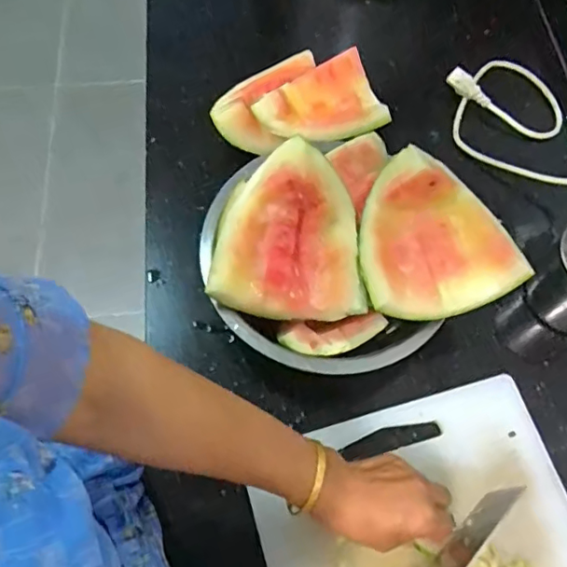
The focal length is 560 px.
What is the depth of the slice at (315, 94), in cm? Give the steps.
Edge pixels: (257, 120), (363, 65)
True size ~ 14.3 cm
Size in the image = sqrt((363 - 257)**2 + (120 - 65)**2) = 119 px
Depth = focal length * true size / size in the image = 560 * 14.3 / 119 = 67.3 cm
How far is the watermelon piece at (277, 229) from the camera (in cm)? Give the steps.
Edge pixels: (291, 138), (291, 320)
True size ~ 17.9 cm
Size in the image = 320 - 138 = 182 px
Depth = focal length * true size / size in the image = 560 * 17.9 / 182 = 55.1 cm
